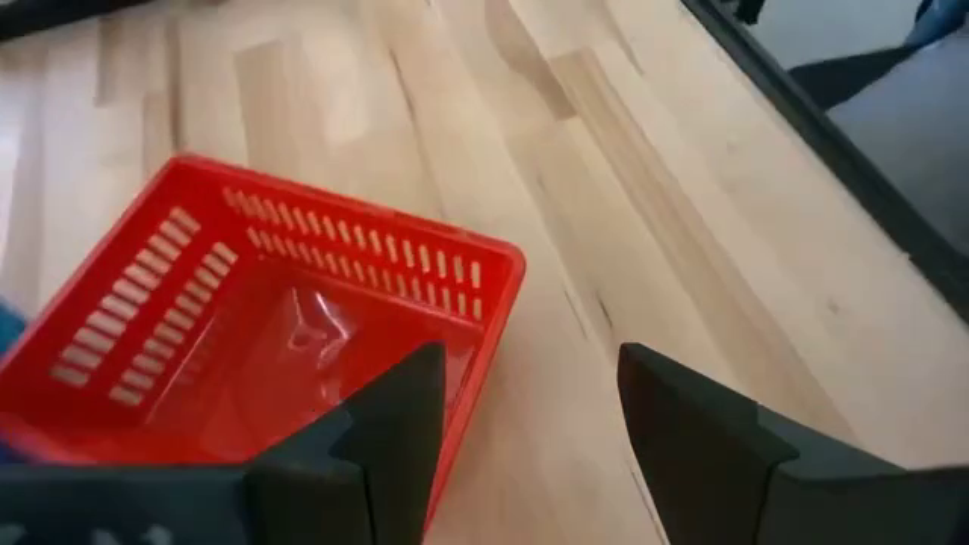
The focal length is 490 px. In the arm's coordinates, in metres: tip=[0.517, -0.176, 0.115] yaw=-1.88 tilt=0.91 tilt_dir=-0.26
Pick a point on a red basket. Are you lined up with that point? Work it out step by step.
Red basket: pixel (162, 371)
Going straight down, the gripper lands at: (532, 453)
Gap right in the picture ≈ -0.152 m
Gap up in the picture ≈ 0.032 m
Picture right, in the arm's axes = (cos(yaw), sin(yaw)) = (cos(-1.88), sin(-1.88)) = (-0.304, -0.953)
Picture up, in the arm's axes = (-sin(yaw), cos(yaw)) = (0.953, -0.304)
Move = gap right · picture right + gap up · picture up = -0.152 · (-0.304, -0.953) + 0.032 · (0.953, -0.304) = (0.077, 0.135) m
New position = tip + move = (0.517, -0.176) + (0.077, 0.135) = (0.594, -0.041) m
Length of the move = √(0.077² + 0.135²) = 0.155 m
Lined up (within 0.02 m)? 0.155 ≥ 0.02, so no
